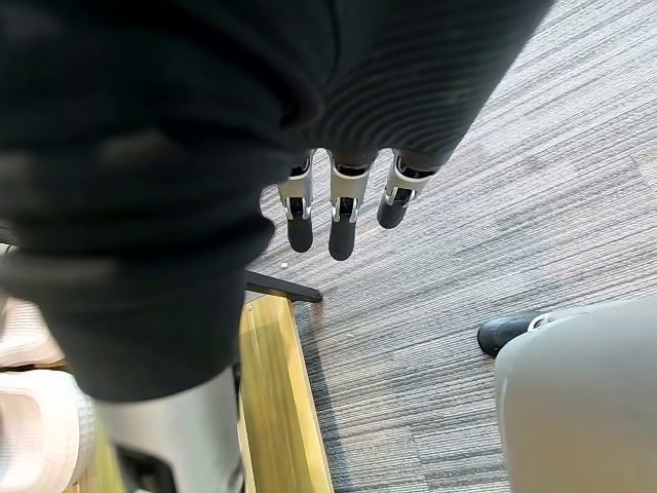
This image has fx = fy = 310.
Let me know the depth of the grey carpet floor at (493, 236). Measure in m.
The depth is 0.520 meters.
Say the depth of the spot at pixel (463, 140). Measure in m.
0.570 meters from the camera.
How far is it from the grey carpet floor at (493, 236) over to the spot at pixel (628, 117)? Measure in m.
It's about 0.255 meters.
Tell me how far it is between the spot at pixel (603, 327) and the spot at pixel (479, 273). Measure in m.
They're about 0.403 meters apart.
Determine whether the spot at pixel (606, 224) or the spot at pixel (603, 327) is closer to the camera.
The spot at pixel (603, 327) is closer to the camera.
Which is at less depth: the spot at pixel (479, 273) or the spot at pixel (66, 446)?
Closer: the spot at pixel (66, 446)
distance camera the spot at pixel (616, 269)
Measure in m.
0.433 meters, roughly.
